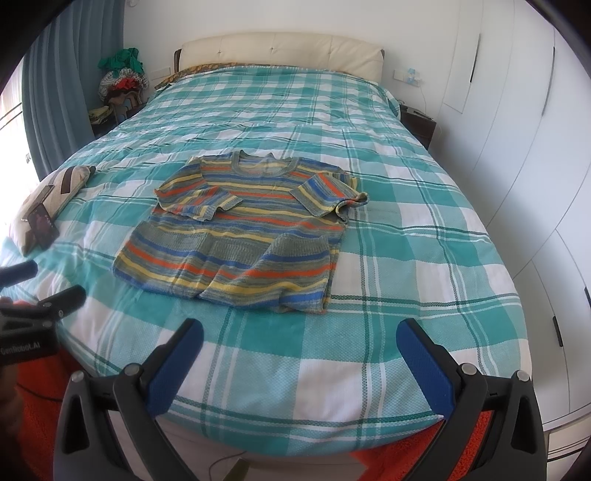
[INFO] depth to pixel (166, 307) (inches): 10.8
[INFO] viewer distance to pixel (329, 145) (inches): 25.1
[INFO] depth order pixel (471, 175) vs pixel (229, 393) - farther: pixel (471, 175)
